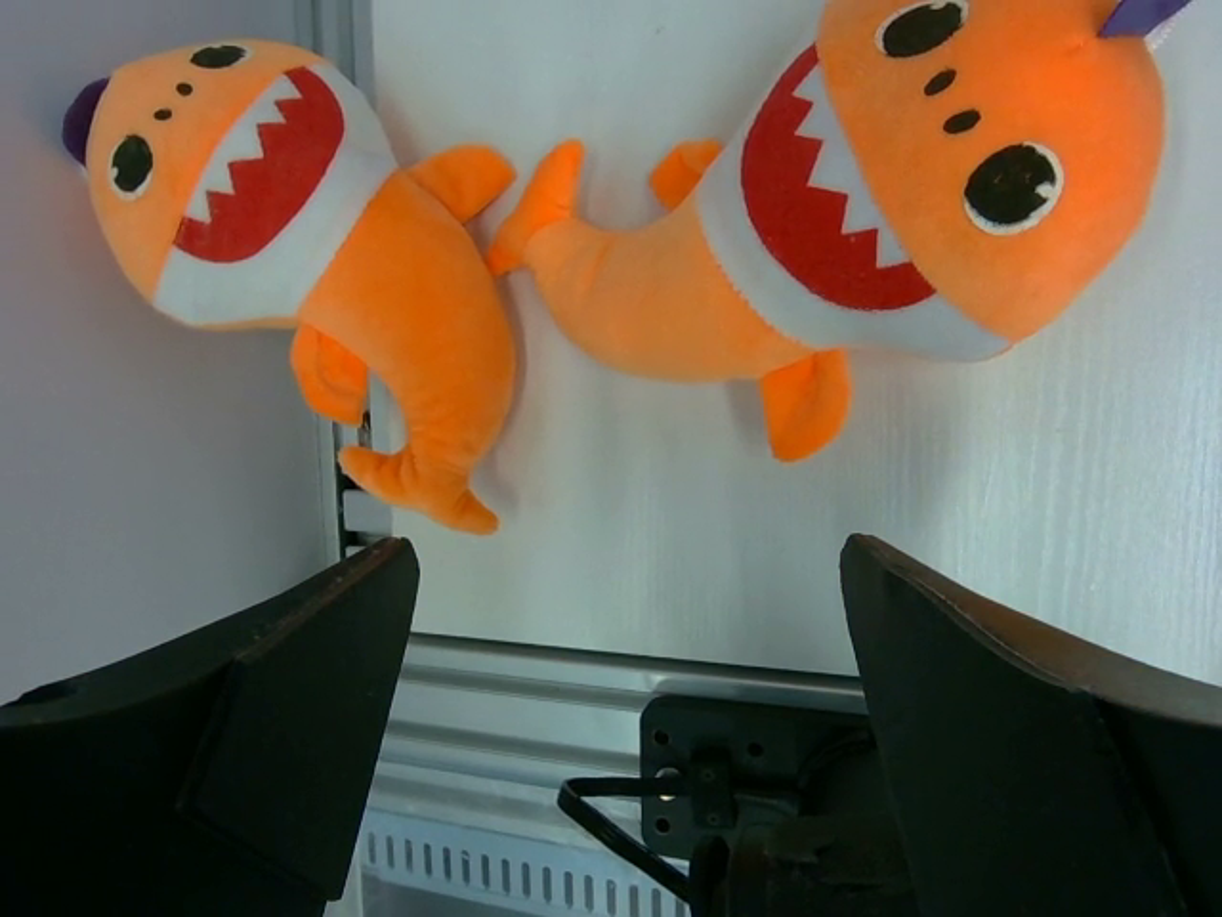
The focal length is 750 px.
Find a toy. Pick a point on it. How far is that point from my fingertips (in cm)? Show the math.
Where the fingertips would meet: pixel (625, 555), depth: about 14.9 cm
Toy: pixel (256, 205), depth: about 26.7 cm
Ahead = object depth - fingertip depth = 26.7 - 14.9 = 11.8 cm
Right of the fingertips: about -13.3 cm
Down from the fingertips: about -11.1 cm
Total distance = sqrt(ahead^2 + right^2 + down^2) = sqrt(11.8^2 + (-13.3)^2 + (-11.1)^2) = 21.0 cm
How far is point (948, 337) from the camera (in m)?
0.213
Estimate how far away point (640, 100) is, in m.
0.304
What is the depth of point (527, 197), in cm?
29.5
